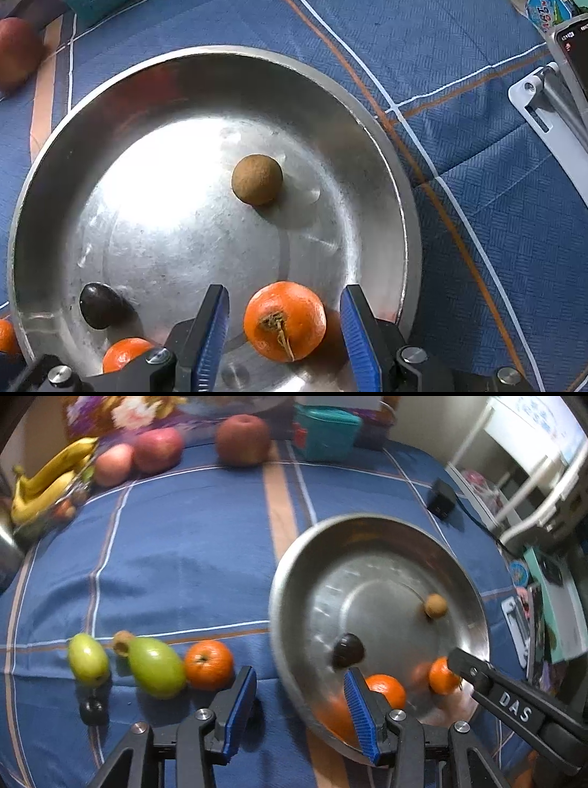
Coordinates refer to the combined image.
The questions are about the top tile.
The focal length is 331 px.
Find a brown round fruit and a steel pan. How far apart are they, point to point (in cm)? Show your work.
Brown round fruit: pixel (258, 179), depth ≈ 15.6 cm
Steel pan: pixel (407, 227), depth ≈ 13.1 cm
Difference in the image plane ≈ 6.7 cm
Depth difference = 15.6 − 13.1 = 2.5 cm
Total distance = √(difference in the image plane² + depth difference²) = √(6.7² + 2.5²) = 7.2 cm
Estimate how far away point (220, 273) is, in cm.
16.8
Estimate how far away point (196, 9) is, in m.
0.23
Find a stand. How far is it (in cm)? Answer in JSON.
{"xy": [560, 140], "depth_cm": 16.0}
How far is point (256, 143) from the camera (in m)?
0.18
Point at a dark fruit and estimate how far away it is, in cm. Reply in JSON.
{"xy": [101, 304], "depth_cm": 15.1}
